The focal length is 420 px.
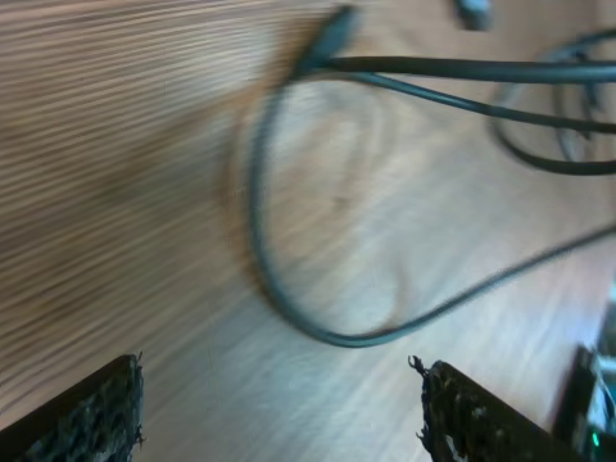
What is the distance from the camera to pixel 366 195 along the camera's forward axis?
0.218m

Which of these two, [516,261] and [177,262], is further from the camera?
[516,261]

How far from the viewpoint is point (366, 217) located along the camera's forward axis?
218 mm

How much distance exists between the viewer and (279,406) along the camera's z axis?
0.171 m

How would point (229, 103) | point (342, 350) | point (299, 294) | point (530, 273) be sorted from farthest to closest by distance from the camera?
point (530, 273) > point (342, 350) > point (299, 294) > point (229, 103)

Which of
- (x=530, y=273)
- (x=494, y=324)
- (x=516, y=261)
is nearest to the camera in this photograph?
(x=494, y=324)

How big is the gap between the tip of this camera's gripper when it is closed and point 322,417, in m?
0.110

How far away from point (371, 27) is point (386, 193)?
8.9 centimetres

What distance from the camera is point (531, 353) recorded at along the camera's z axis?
0.410m

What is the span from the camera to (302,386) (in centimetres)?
18.2

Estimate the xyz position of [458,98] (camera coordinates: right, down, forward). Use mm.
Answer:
(105, -93, 295)

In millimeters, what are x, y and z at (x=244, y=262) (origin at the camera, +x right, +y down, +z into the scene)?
(-25, 12, 160)

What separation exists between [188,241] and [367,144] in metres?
0.117

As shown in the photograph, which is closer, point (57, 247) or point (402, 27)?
point (57, 247)

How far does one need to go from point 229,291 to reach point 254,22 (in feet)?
0.353

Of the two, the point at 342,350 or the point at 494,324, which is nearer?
the point at 342,350

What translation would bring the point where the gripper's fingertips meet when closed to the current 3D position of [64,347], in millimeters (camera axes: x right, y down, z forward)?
(-63, -1, 19)

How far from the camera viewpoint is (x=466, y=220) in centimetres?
30.6

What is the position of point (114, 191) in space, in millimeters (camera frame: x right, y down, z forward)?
(-59, -12, 125)

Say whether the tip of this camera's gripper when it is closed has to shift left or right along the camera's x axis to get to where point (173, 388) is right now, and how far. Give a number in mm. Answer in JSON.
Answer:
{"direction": "left", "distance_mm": 40}

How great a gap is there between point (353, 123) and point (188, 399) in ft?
0.482

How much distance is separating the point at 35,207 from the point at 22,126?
0.022 meters

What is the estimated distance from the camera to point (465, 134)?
307 mm

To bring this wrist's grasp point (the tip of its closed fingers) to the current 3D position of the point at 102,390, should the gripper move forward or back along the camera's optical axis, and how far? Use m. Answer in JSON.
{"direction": "back", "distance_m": 0.019}

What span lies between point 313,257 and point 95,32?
11.8 centimetres

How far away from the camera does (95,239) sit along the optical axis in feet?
0.395

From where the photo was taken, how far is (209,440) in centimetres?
14.7
